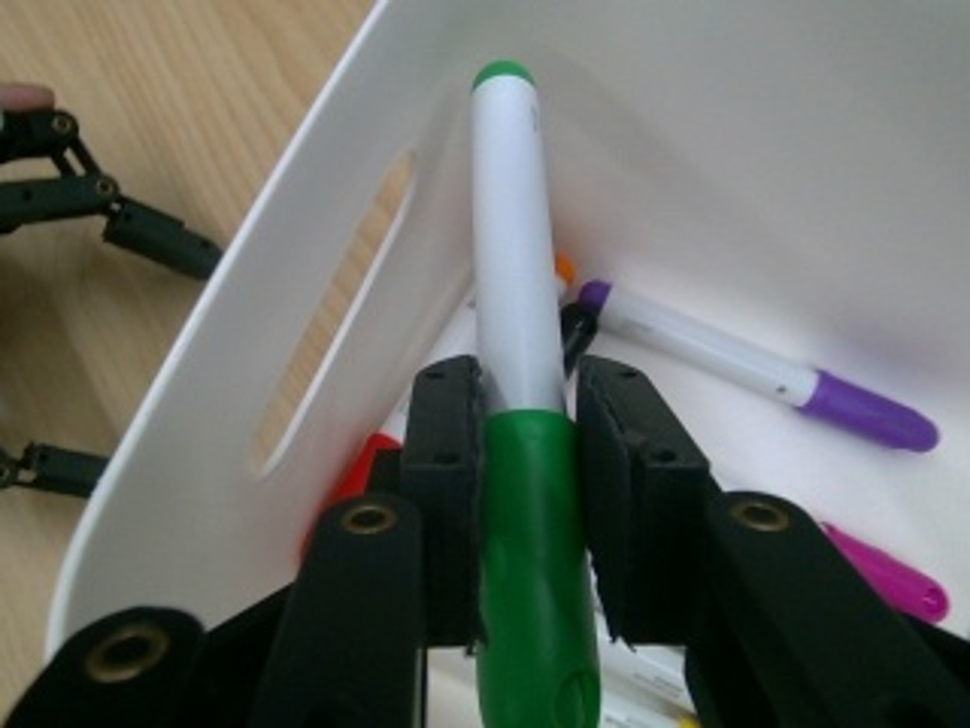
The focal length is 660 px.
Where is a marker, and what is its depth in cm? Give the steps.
Position in the image: (829, 398)
Edge pixels: (579, 296), (935, 441)
Apparent size = √((935 - 579)² + (441 - 296)²) = 384 px
True size ≈ 13.7 cm
Distance from the camera = focal length × true size / apparent size = 660 × 13.7 / 384 = 23.5 cm
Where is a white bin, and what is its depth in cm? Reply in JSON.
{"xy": [832, 159], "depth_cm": 16.8}
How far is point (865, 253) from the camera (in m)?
0.194
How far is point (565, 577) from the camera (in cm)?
8.8
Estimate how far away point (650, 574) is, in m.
0.076
